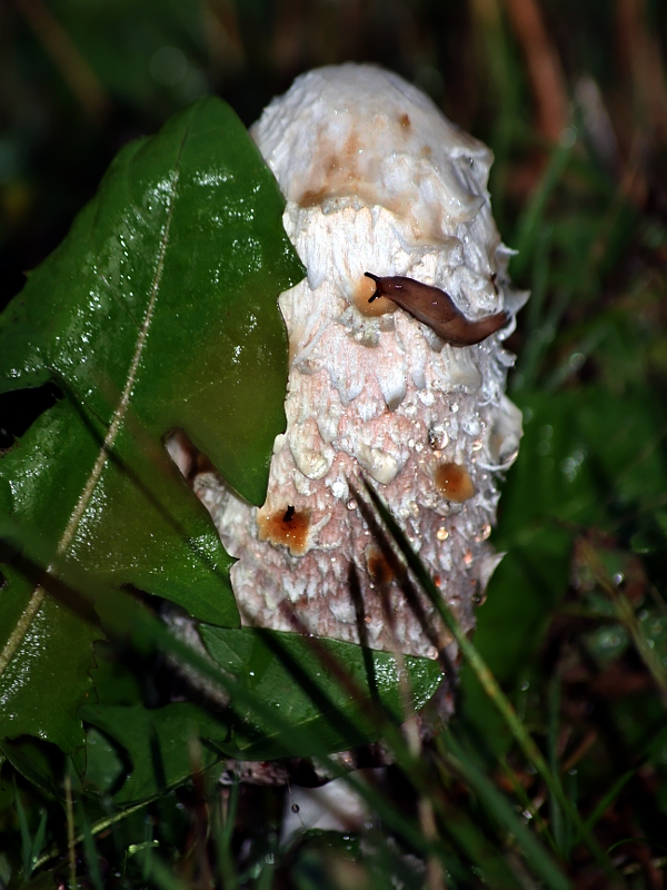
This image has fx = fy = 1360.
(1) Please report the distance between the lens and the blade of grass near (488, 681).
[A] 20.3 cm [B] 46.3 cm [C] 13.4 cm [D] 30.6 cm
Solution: A
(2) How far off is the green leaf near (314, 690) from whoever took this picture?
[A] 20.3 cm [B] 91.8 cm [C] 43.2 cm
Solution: A
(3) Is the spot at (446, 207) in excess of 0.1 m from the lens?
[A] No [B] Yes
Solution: B
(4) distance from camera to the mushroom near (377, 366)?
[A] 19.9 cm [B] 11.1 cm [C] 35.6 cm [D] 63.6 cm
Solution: A
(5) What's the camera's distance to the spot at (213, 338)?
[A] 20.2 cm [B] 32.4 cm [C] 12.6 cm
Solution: A
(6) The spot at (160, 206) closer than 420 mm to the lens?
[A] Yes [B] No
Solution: A
